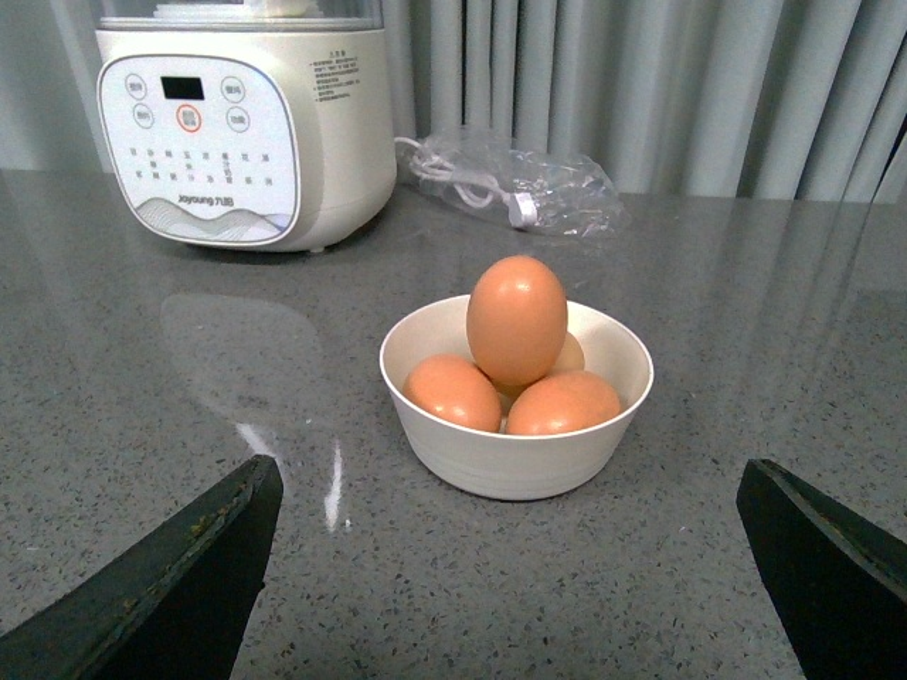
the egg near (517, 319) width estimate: 4.2 centimeters.
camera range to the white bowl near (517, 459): 21.4 centimeters.
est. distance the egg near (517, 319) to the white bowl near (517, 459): 5.6 centimeters.
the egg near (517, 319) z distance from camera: 22.9 centimeters.
